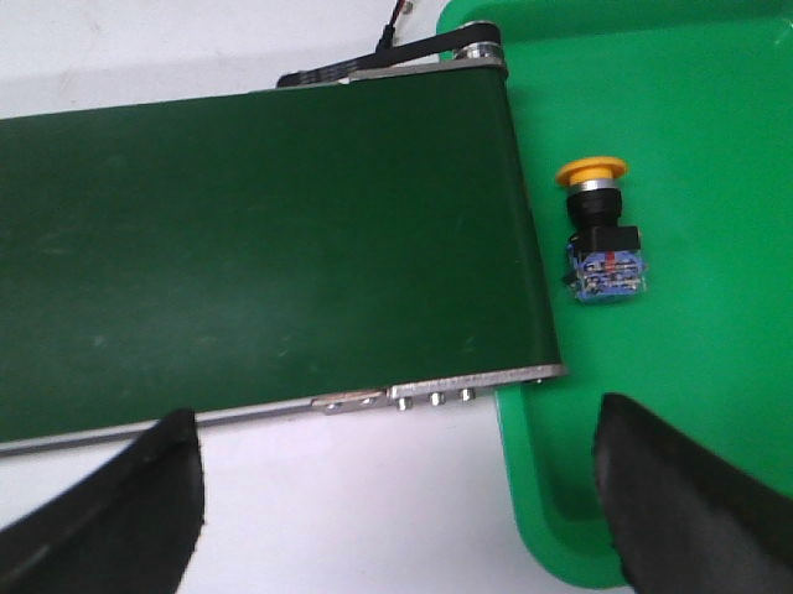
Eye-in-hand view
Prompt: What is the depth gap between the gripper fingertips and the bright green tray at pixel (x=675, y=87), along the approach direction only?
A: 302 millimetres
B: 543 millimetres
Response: A

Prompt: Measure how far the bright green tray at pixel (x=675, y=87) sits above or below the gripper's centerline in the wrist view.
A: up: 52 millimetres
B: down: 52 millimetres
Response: A

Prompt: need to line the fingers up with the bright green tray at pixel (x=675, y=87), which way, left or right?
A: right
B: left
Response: A

